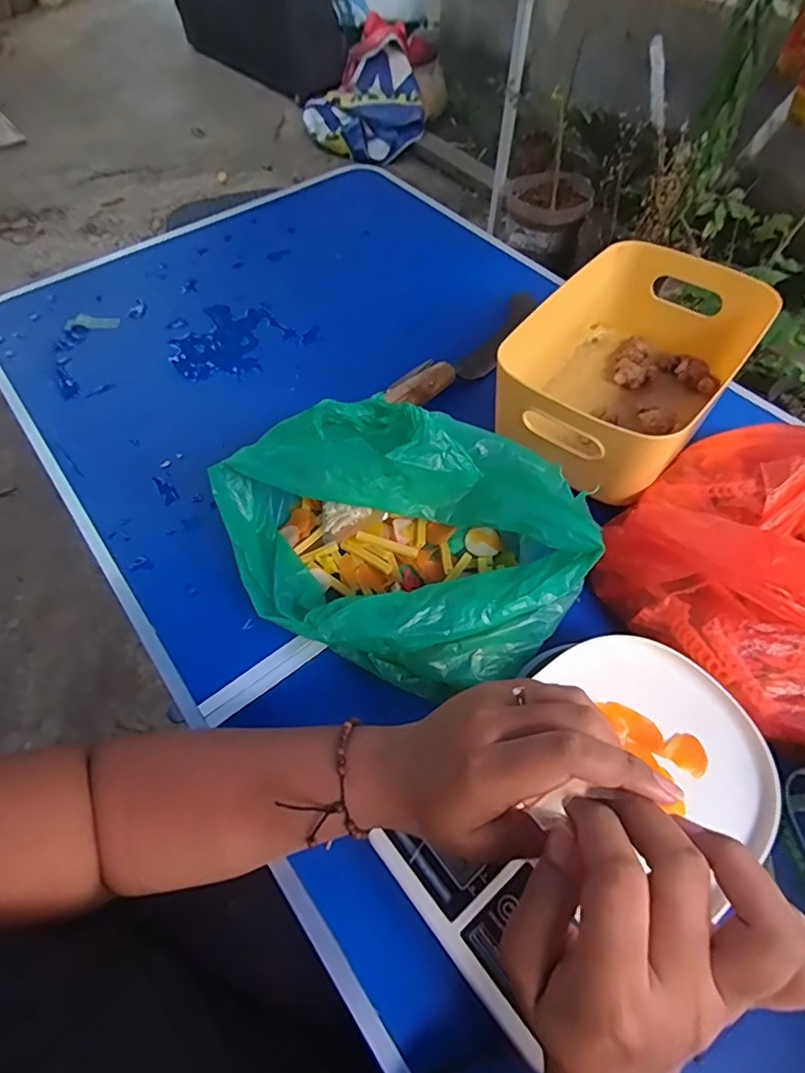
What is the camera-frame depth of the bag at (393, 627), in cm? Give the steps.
Opposite edges: (215, 465), (551, 635)
True size parallel to the image plane ≈ 28.8 cm
Size in the image = √((551 - 215)² + (635 - 465)²) = 377 px
Focal length ≈ 530 px
Depth = focal length × true size / size in the image = 530 × 28.8 / 377 = 40.5 cm
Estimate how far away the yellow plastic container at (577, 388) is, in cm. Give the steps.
Opposite edges: (735, 270), (573, 489)
True size parallel to the image plane ≈ 25.2 cm
Size in the image = √((735 - 573)² + (489 - 270)²) = 272 px
Depth = focal length × true size / size in the image = 530 × 25.2 / 272 = 49.1 cm
